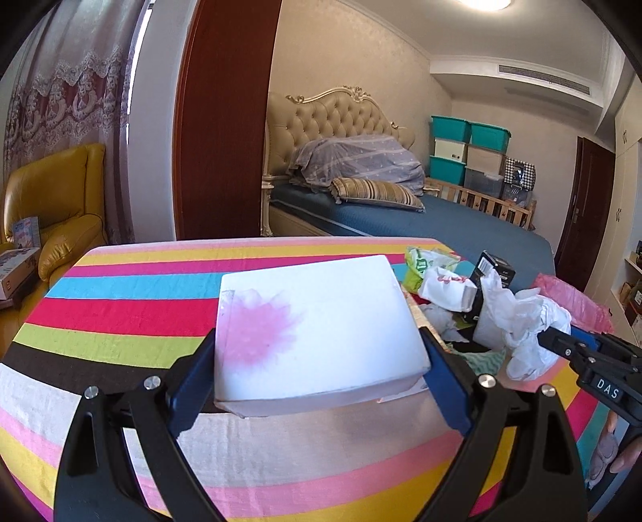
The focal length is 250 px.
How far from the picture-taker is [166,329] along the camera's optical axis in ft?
0.737

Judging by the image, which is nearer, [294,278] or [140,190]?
[294,278]

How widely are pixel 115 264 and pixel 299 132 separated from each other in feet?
6.210

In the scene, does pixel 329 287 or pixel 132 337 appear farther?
pixel 132 337

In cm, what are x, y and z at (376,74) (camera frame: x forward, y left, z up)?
(217.3, -64.0, 217.6)

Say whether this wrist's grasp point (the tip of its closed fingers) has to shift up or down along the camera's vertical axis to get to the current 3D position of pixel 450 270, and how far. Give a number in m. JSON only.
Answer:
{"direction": "up", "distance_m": 0.027}

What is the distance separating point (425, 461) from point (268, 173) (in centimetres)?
205.7

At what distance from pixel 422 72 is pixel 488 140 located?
4.549ft

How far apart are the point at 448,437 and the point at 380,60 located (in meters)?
3.272

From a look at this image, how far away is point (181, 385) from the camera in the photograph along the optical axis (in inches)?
2.72

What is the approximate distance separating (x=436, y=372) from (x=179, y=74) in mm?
810

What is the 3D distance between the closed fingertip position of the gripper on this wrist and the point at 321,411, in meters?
0.088

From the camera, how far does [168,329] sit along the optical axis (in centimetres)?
22.6

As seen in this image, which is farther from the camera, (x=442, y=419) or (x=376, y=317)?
(x=442, y=419)

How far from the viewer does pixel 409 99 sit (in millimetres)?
2637

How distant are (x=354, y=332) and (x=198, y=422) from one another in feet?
0.478

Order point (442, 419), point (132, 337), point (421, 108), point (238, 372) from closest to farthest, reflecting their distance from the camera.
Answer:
point (238, 372) < point (442, 419) < point (132, 337) < point (421, 108)

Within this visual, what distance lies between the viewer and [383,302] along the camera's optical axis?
112 mm

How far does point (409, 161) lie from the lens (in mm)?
2005

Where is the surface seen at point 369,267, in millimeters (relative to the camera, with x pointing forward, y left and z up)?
(126, -25, -1)

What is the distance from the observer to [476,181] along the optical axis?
2.735m

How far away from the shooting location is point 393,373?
89 millimetres

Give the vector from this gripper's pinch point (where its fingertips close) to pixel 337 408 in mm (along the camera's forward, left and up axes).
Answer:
(42, -14, -79)

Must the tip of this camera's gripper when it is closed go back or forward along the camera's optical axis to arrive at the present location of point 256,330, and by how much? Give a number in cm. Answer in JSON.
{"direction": "back", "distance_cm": 2.5}

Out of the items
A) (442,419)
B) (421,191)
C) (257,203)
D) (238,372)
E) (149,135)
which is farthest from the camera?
(421,191)

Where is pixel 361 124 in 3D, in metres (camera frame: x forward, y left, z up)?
(2.199, -0.419, 1.423)

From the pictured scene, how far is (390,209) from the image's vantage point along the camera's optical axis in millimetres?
1410
